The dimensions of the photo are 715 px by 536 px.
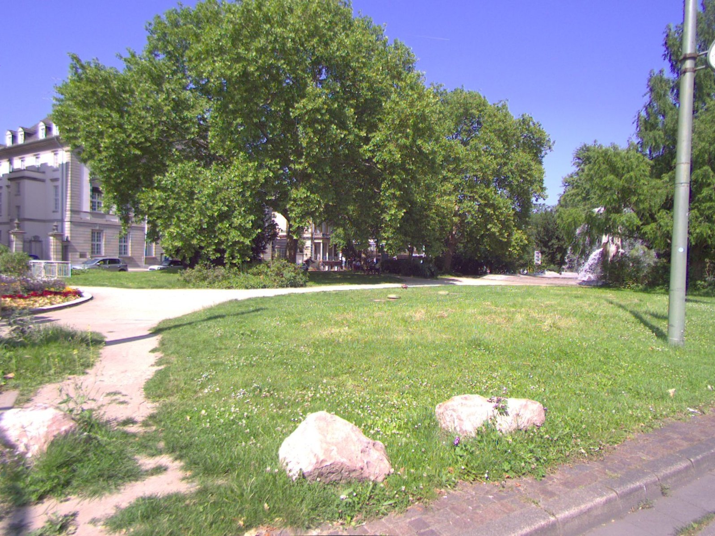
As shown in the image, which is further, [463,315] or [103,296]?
[103,296]

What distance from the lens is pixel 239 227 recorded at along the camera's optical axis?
23654 millimetres

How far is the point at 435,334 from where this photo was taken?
6.73 metres

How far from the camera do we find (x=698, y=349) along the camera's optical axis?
7.24 m

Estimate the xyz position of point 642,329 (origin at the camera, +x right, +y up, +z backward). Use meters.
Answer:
(5.38, -1.12, -8.43)

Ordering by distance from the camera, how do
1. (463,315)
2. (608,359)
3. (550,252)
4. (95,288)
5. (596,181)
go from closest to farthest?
(608,359)
(463,315)
(95,288)
(596,181)
(550,252)

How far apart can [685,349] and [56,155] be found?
58.0 metres

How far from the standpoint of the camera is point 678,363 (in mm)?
6259

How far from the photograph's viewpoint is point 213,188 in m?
23.5

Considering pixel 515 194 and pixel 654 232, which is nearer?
pixel 654 232

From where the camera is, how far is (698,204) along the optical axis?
22062 mm

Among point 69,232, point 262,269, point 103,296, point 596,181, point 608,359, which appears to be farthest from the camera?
point 69,232

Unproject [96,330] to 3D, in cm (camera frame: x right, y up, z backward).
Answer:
(-458, -105, -760)

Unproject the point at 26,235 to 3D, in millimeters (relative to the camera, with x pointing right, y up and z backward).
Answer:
(-37052, 3459, -48337)

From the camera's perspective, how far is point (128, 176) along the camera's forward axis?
1000 inches

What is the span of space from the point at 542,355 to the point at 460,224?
4799 cm

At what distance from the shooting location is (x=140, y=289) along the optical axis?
56.3ft

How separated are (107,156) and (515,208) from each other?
44.2m

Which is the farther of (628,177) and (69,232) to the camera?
(69,232)

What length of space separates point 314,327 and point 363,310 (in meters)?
2.06

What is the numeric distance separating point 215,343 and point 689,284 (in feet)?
92.2

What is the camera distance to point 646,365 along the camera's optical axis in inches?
236

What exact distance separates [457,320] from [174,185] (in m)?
19.8
